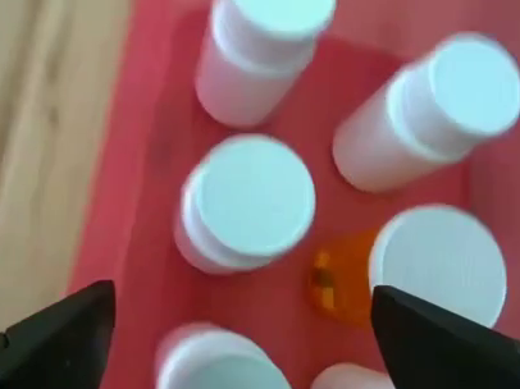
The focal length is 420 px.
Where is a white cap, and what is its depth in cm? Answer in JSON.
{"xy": [436, 257], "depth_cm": 13.1}
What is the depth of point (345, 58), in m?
0.215
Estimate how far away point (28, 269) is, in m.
0.175
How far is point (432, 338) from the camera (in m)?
0.086
